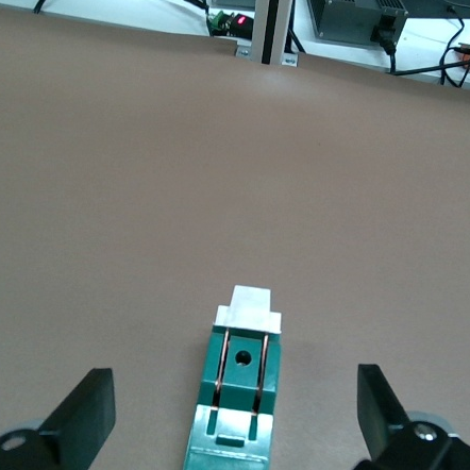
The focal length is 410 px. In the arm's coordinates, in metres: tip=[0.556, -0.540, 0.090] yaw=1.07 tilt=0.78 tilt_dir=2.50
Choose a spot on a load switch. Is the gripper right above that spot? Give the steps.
Load switch: pixel (237, 386)
Spot straight below the gripper: (228, 417)
Offset right in the image ~ 0.004 m
Offset up in the image ~ 0.012 m
Image right, in the arm's axes = (cos(yaw), sin(yaw)) = (cos(1.07), sin(1.07)) = (0.480, 0.877)
Image up, in the arm's axes = (-sin(yaw), cos(yaw)) = (-0.877, 0.480)
Move = offset right * image right + offset up * image up = 0.004 * (0.480, 0.877) + 0.012 * (-0.877, 0.480) = (-0.009, 0.009) m
Goal = tip + move = (0.556, -0.540) + (-0.009, 0.009) = (0.547, -0.531) m
Length of the move = sqrt((-0.009)**2 + 0.009**2) = 0.013 m
Lined up (within 0.02 m)? 0.013 < 0.02, so yes
